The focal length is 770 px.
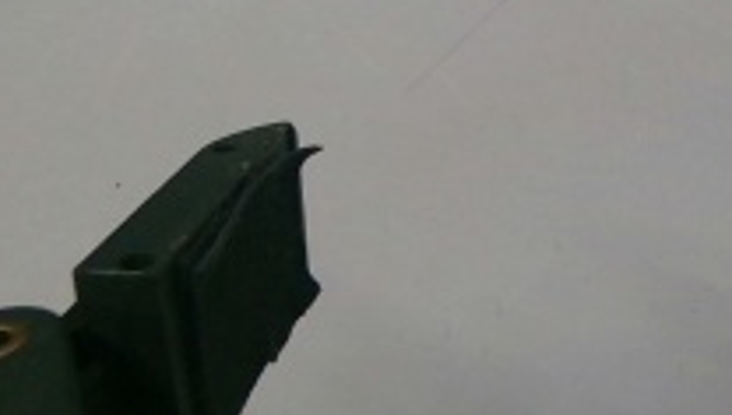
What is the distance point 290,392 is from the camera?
0.177m

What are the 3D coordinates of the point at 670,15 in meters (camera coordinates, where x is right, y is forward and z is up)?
(0.104, 0.245, 0.065)

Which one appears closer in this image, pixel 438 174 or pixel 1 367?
pixel 1 367

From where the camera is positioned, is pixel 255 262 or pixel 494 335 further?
pixel 494 335

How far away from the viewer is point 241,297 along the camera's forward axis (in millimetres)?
85

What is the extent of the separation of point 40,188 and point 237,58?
0.078 metres

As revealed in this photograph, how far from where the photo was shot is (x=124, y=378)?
76mm

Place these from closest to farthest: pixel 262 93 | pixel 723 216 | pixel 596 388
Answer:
pixel 596 388 < pixel 723 216 < pixel 262 93

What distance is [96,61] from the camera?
0.312 m

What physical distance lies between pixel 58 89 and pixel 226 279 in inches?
9.67

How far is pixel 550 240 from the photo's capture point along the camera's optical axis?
188mm

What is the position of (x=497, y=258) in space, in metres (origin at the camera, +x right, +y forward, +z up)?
(0.033, 0.188, -0.013)

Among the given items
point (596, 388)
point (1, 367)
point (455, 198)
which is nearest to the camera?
point (1, 367)

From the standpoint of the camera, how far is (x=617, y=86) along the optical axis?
22.5 cm

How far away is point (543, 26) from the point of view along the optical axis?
0.258 metres

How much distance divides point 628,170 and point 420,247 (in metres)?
0.060

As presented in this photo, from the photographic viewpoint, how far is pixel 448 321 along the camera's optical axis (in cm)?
17.9

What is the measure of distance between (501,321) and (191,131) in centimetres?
13.2

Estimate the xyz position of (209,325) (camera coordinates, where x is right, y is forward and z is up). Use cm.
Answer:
(-1.4, 7.8, -1.1)

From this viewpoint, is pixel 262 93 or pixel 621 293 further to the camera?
pixel 262 93

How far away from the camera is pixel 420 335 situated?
178 mm

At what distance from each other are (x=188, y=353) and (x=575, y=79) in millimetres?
184
